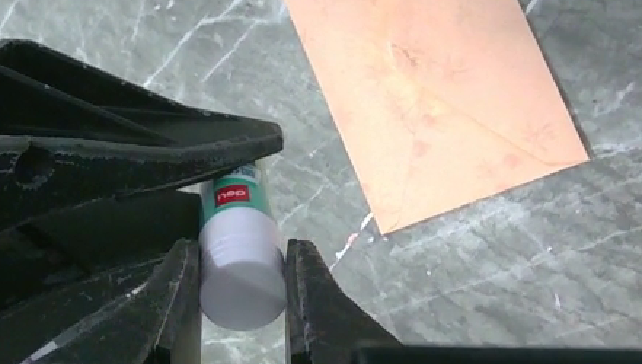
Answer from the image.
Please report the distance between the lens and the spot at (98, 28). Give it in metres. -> 0.456 m
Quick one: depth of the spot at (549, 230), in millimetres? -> 296 mm
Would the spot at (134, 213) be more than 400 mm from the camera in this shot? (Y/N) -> N
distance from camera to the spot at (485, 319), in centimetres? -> 32.3 cm
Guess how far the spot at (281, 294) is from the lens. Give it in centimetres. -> 10.4 cm
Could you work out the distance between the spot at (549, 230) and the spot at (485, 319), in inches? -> 2.3 in
